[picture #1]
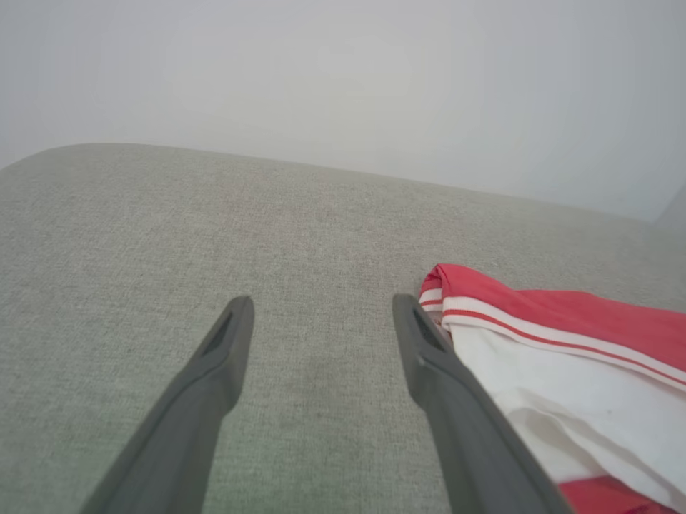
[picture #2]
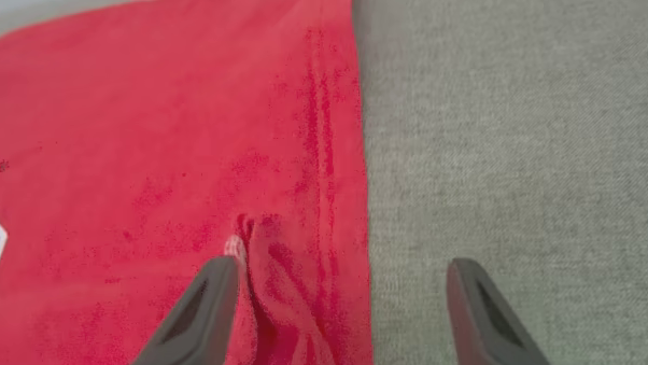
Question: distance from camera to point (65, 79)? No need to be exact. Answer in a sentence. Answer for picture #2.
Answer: The image puts point (65, 79) at a depth of 0.27 metres.

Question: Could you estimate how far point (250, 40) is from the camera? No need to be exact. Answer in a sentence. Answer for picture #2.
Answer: The image puts point (250, 40) at a depth of 0.25 metres.

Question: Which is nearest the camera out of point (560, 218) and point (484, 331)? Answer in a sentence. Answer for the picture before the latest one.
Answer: Measured from the camera, the closer of point (560, 218) and point (484, 331) is point (484, 331).

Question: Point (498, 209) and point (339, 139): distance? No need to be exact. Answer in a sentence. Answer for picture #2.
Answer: The actual distance between point (498, 209) and point (339, 139) is close to 0.06 metres.

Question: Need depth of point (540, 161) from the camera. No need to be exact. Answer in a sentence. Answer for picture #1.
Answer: Seen from the camera, point (540, 161) lies at a depth of 0.60 metres.

